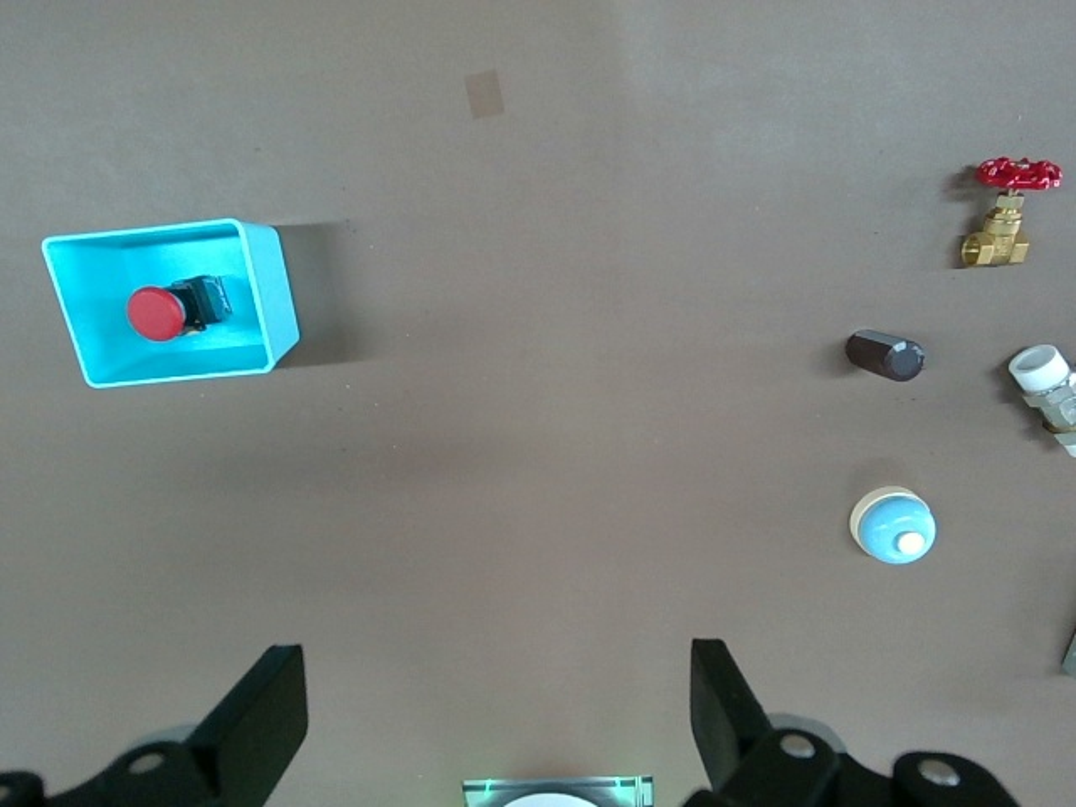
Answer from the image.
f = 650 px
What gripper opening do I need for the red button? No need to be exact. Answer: 4 centimetres
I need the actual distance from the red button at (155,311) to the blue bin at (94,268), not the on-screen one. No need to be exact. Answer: 8 centimetres
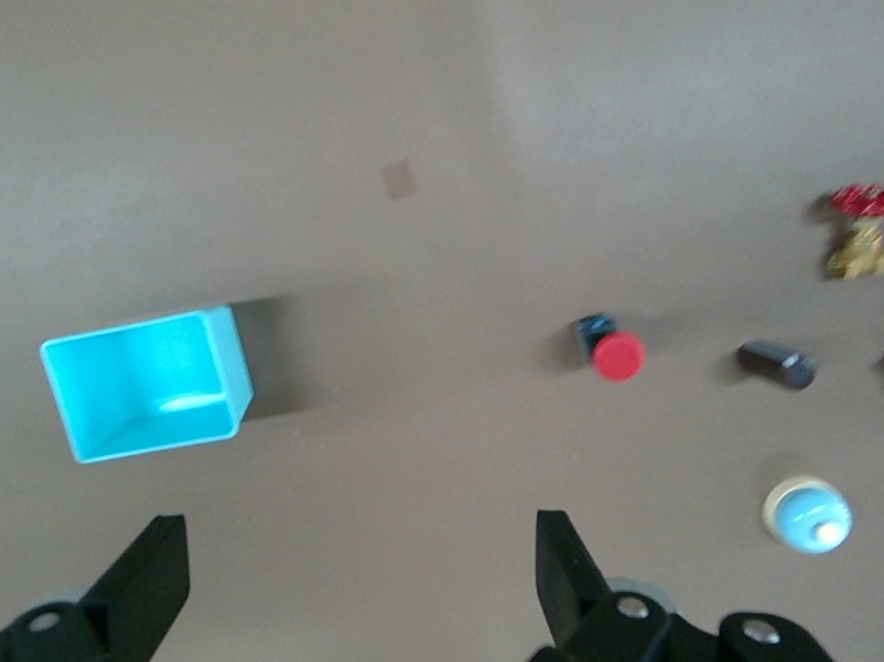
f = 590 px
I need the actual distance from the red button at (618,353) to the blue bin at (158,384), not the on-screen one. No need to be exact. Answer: 41 centimetres
